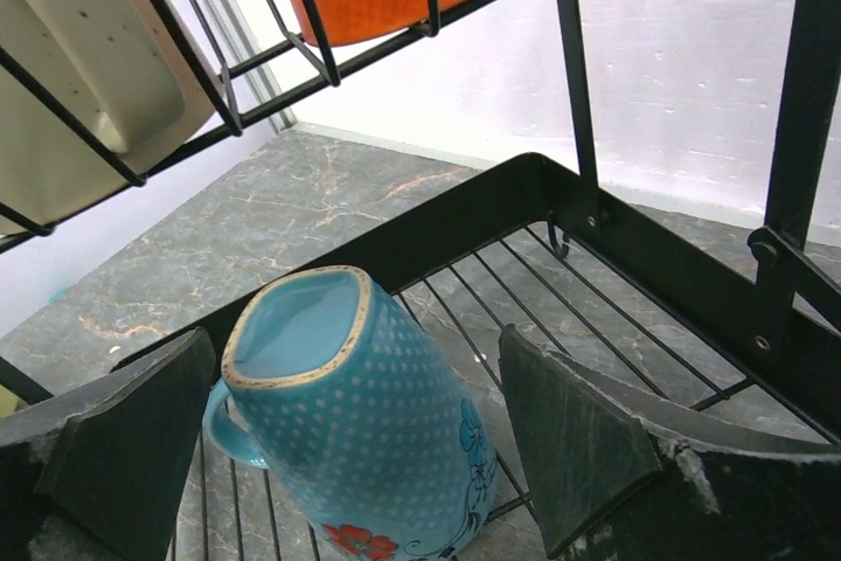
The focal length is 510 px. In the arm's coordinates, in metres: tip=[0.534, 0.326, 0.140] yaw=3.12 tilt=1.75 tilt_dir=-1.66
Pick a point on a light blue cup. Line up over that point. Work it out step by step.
Light blue cup: at (367, 435)
Spot straight below the gripper: (354, 339)
Error right in the picture ≈ -0.004 m
Error up in the picture ≈ -0.018 m
Picture right, in the arm's axes = (cos(yaw), sin(yaw)) = (cos(3.12), sin(3.12)) = (-1.000, 0.022)
Picture up, in the arm's axes = (-sin(yaw), cos(yaw)) = (-0.022, -1.000)
Move = error right × picture right + error up × picture up = -0.004 × (-1.000, 0.022) + (-0.018) × (-0.022, -1.000) = (0.004, 0.018) m
Goal = tip + move = (0.534, 0.326) + (0.004, 0.018) = (0.538, 0.344) m
Length of the move = √(0.004² + 0.018²) = 0.018 m
Lined up to begin with (within 0.02 m)? 0.018 < 0.02, so yes
